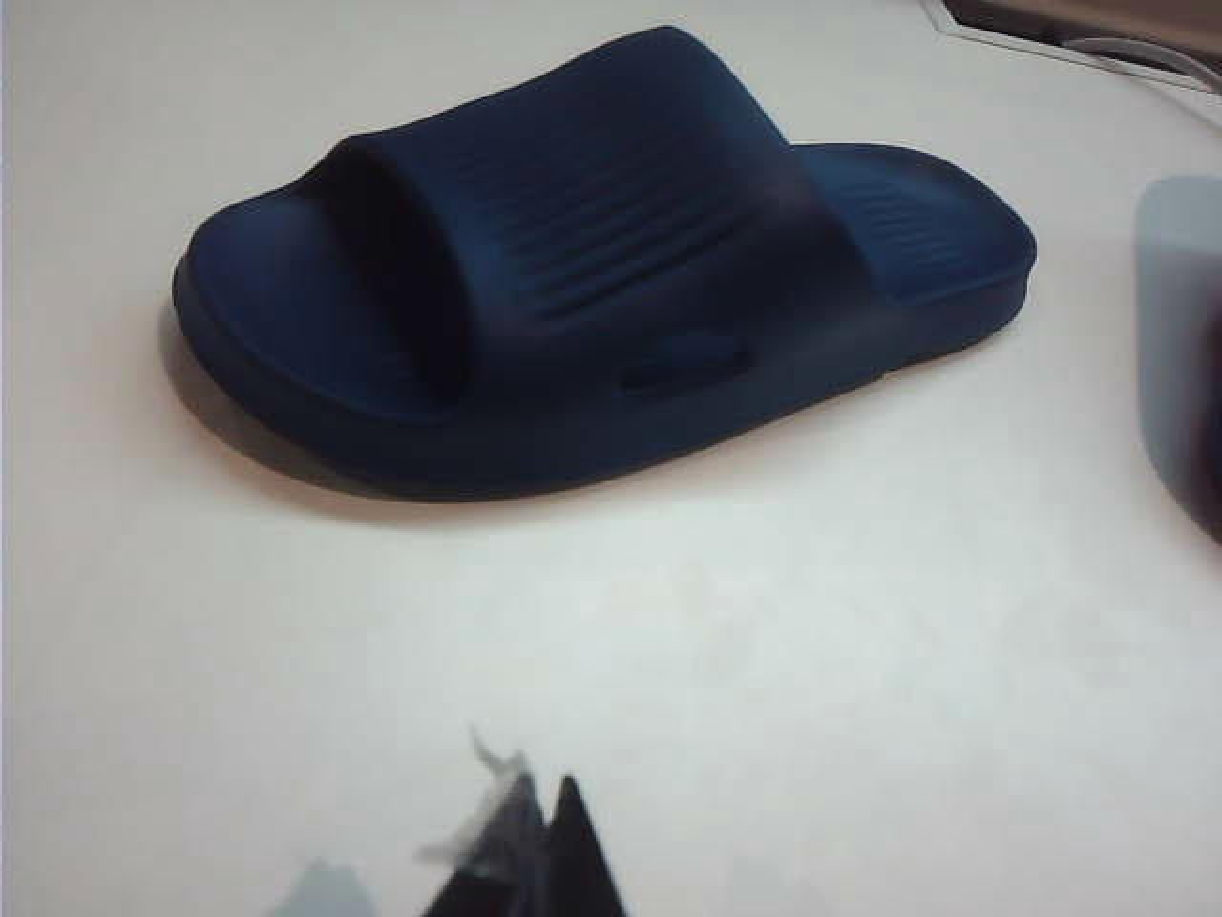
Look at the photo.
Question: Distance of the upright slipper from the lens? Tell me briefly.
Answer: Somewhere near 202 millimeters.

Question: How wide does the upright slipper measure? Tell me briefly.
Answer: 107 millimeters

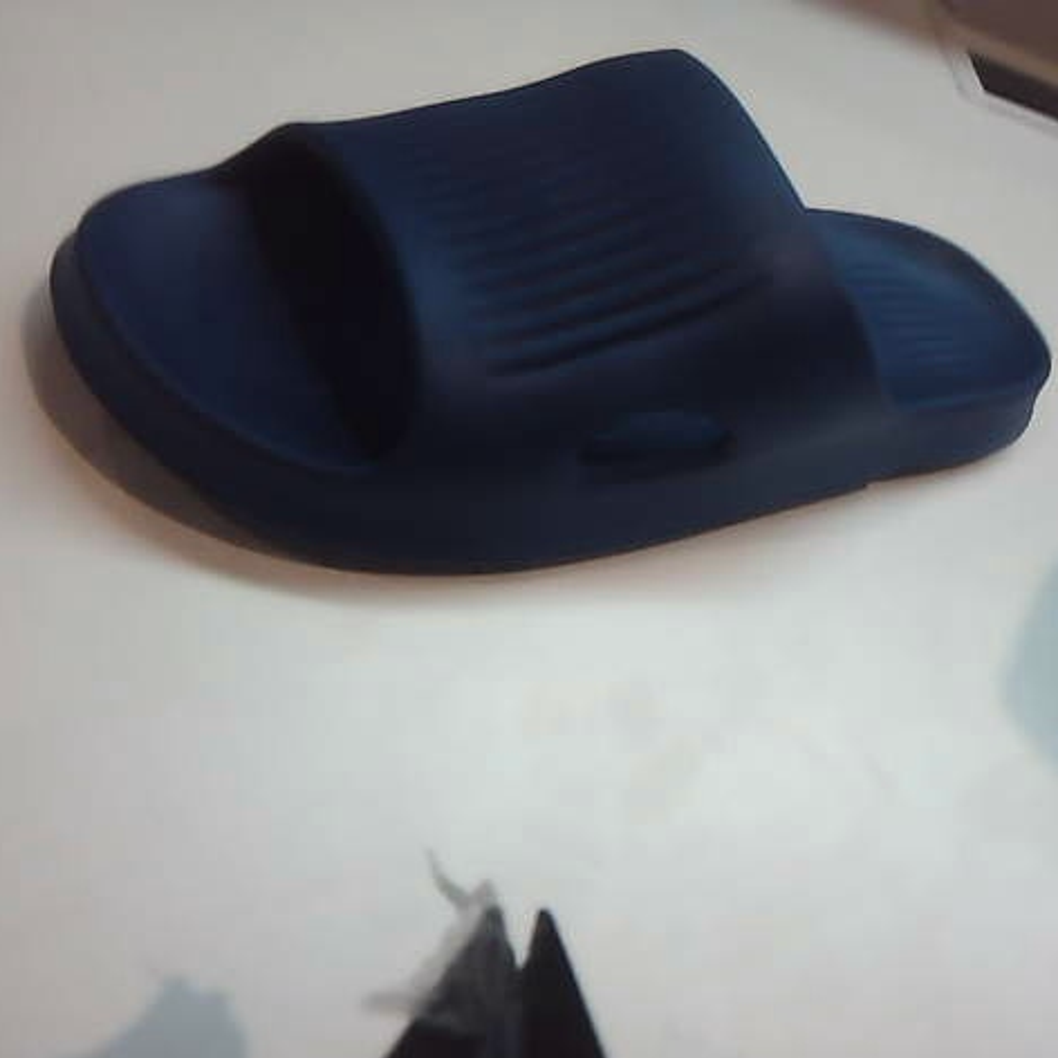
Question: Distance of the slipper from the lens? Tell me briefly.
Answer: Somewhere near 202 millimeters.

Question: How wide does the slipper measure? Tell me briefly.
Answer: 107 millimeters

